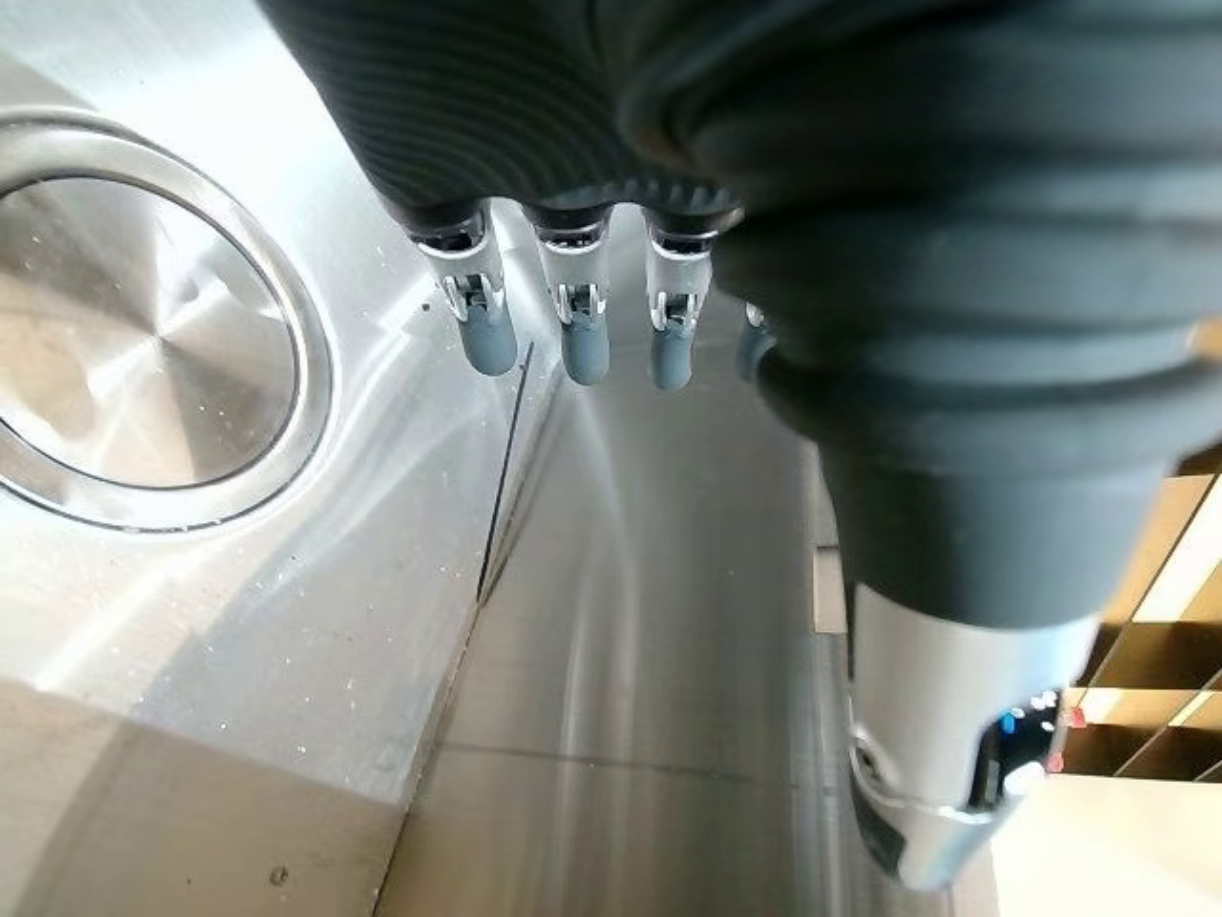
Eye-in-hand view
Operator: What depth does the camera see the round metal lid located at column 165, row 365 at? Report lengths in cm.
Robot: Approximately 22.6 cm.
